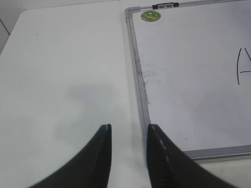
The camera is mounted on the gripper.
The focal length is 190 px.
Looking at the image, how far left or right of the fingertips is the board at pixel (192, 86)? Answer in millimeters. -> Right: 128 mm
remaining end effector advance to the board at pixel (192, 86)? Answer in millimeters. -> About 260 mm
